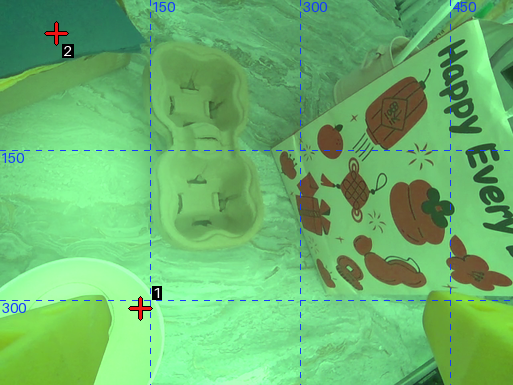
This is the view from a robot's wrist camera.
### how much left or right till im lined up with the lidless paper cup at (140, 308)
left 7.7 centimeters

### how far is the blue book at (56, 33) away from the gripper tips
29.1 centimeters

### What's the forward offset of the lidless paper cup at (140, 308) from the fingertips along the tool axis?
7.5 centimeters

